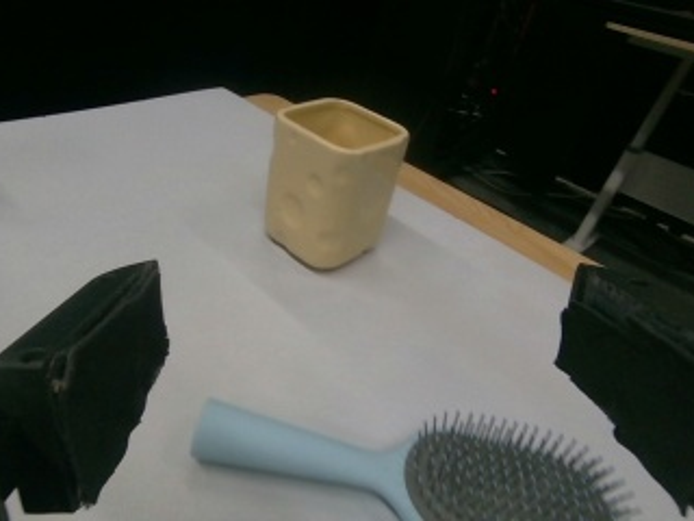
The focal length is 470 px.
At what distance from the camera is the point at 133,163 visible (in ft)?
1.525

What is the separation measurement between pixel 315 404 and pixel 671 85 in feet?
5.234

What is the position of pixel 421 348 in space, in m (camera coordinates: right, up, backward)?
(0.053, -0.063, -0.345)

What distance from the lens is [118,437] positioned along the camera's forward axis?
0.072 meters

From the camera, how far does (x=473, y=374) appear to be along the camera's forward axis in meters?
0.335

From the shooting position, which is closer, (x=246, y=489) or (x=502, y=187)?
(x=246, y=489)

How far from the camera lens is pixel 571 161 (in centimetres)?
173.6

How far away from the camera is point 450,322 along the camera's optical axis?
37.4 centimetres

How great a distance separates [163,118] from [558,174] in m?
1.581

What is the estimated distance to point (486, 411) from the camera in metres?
0.312

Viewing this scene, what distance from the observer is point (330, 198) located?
1.123 feet

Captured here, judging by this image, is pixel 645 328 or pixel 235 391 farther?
pixel 235 391

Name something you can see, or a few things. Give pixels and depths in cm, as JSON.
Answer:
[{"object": "hairbrush", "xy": [397, 461], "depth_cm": 24.9}]

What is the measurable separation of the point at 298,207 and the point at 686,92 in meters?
1.630

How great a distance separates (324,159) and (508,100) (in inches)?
78.63

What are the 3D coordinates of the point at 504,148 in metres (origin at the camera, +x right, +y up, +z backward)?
(0.697, 0.499, -2.154)

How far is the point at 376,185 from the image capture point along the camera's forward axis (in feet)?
1.183

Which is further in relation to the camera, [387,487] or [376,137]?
[376,137]
